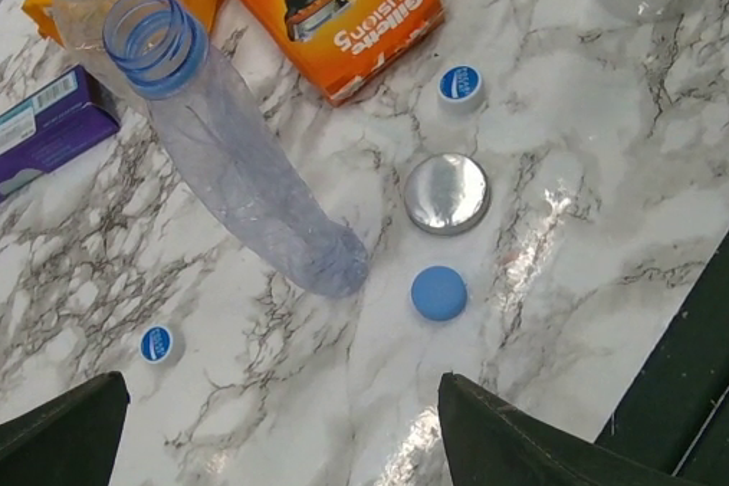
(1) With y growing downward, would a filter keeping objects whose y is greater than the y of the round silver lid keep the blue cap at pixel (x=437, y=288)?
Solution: Yes.
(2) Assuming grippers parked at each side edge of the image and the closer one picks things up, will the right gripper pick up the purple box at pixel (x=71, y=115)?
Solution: No.
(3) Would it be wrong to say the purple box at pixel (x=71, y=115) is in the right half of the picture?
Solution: Yes.
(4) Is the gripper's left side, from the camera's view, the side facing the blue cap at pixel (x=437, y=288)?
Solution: No.
